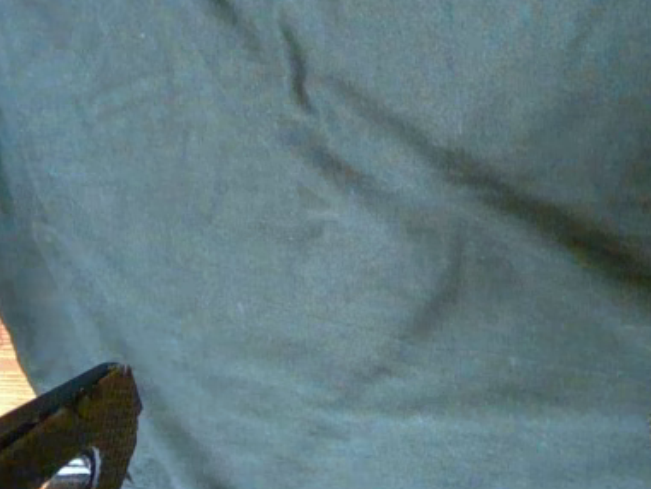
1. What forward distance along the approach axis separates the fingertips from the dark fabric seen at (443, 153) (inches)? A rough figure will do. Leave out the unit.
5
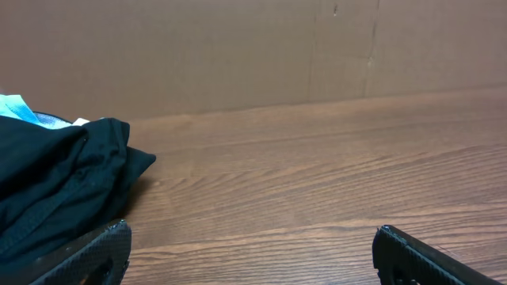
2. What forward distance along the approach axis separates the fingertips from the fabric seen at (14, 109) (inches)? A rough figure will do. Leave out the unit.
9
